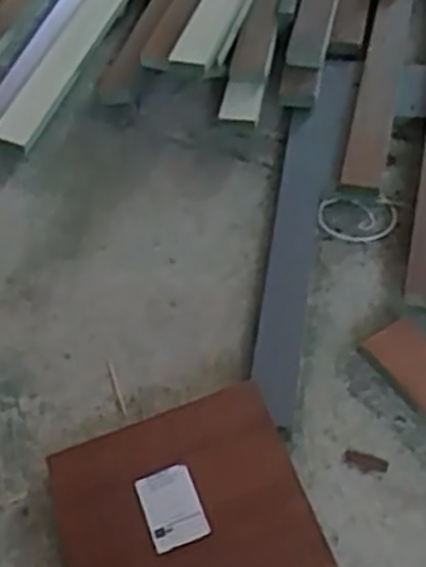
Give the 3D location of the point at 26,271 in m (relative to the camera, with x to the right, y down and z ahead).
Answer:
(-0.177, -0.012, 0.824)

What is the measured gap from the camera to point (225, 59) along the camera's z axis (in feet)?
2.939

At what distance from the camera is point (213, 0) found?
908 mm

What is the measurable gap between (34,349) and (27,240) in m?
0.132

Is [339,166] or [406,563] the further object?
[339,166]

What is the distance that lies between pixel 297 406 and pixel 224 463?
9.0 cm

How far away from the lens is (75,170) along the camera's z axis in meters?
0.889

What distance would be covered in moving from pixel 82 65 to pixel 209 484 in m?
0.516

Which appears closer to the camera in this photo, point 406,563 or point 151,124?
point 406,563

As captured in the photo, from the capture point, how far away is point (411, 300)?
74.7 centimetres

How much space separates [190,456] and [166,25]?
0.492 meters

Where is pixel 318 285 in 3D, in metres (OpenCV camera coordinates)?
(0.096, 0.001, 0.787)

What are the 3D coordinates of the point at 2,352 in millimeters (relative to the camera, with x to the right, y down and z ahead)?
(-184, 59, 762)

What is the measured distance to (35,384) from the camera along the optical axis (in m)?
0.739

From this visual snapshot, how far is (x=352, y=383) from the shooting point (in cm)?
72.3

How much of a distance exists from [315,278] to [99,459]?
25.7cm

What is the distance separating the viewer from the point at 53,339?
766 millimetres

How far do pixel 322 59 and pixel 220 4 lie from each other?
0.123 m

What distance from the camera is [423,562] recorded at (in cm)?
62.8

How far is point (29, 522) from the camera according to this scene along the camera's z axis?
0.664m
